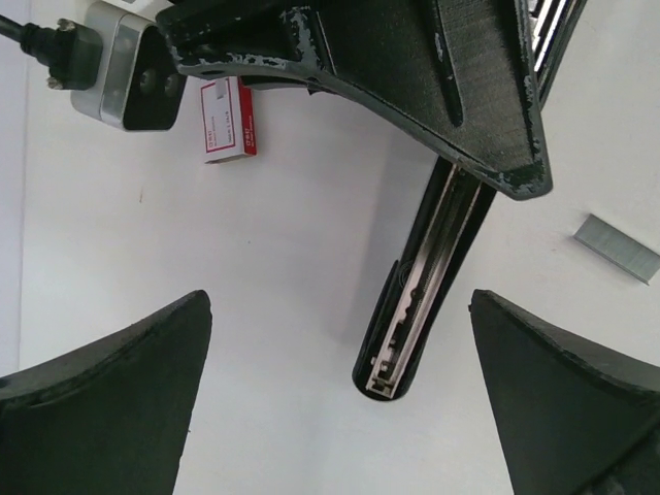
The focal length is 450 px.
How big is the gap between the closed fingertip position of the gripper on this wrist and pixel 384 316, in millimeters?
27

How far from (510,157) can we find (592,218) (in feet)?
0.269

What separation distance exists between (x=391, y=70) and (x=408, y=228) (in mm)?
118

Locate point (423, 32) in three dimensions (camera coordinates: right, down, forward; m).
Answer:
(0.027, -0.061, 0.126)

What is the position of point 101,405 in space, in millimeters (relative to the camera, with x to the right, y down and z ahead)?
(-43, 30, 84)

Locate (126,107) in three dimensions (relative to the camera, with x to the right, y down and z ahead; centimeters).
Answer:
(-7.5, -5.2, 16.8)

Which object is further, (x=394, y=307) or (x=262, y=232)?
(x=262, y=232)

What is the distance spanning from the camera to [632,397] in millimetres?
65

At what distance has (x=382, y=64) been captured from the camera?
0.420ft

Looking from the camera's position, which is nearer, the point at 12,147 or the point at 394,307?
the point at 394,307

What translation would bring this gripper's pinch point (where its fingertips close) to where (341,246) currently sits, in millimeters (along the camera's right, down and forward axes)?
(3, -19, 110)

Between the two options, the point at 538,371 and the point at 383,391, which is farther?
the point at 383,391

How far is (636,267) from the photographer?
182 mm

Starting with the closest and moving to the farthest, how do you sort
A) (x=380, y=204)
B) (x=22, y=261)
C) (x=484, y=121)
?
(x=484, y=121)
(x=380, y=204)
(x=22, y=261)

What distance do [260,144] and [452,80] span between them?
6.89 inches

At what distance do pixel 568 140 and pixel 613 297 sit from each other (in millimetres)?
72

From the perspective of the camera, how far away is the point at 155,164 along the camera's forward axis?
33.9 centimetres

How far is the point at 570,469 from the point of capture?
0.083 m

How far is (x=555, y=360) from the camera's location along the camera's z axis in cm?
8.9

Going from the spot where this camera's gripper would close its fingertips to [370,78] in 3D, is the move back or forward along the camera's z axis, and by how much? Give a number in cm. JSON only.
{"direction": "back", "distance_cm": 2.0}

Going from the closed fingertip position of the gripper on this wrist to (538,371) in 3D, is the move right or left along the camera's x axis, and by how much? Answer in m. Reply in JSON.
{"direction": "right", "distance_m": 0.043}

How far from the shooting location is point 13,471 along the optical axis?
0.063 metres

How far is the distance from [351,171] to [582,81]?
120mm

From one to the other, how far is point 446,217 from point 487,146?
29 millimetres

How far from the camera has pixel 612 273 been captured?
0.188 meters

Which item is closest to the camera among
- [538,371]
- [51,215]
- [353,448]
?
[538,371]

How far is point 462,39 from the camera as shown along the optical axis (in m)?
0.125
